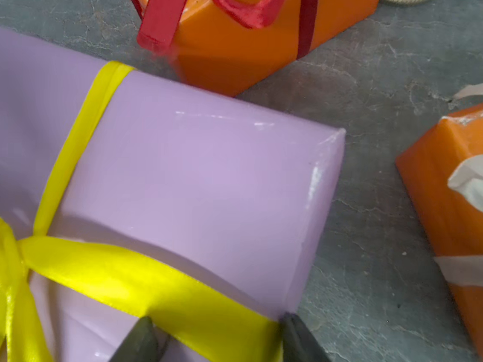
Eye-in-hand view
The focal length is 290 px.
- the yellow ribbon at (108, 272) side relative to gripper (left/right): left
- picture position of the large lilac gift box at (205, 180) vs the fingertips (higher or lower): higher
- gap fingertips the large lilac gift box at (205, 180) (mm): 48
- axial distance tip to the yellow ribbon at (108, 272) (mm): 9
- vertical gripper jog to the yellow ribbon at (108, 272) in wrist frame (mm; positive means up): 14
